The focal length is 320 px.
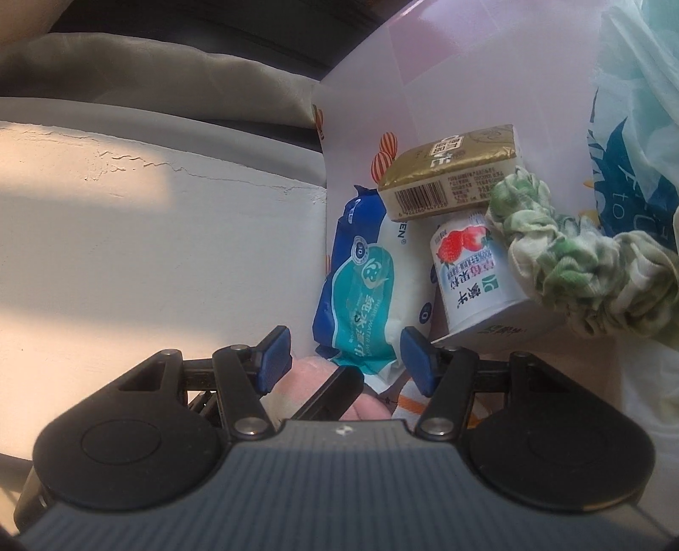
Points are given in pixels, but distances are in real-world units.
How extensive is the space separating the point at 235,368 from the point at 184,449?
0.033 meters

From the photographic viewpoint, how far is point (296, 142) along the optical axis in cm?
34.0

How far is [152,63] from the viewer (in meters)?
0.220

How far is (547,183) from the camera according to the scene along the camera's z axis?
0.148m

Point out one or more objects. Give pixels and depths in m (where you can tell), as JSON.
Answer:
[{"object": "strawberry yogurt cup", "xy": [475, 276], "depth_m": 0.135}, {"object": "plastic bag", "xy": [628, 127]}, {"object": "wipe pack", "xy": [361, 288], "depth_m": 0.221}, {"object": "gold carton", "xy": [454, 174], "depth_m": 0.139}]

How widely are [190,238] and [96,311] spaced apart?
103 millimetres

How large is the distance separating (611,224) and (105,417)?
0.182m

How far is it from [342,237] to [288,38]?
0.379 metres

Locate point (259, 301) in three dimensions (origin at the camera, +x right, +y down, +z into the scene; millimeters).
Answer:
(-80, 38, 280)

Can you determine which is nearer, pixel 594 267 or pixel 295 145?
pixel 594 267

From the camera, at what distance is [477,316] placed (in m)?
0.129

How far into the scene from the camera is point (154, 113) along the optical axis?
9.24 inches

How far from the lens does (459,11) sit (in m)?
0.192

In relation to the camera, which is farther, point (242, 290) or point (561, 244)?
point (242, 290)

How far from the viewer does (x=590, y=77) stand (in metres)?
0.118

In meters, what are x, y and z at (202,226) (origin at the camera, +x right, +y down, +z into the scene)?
(-0.125, -0.029, 0.254)

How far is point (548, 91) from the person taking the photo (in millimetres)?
142

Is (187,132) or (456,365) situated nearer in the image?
(456,365)
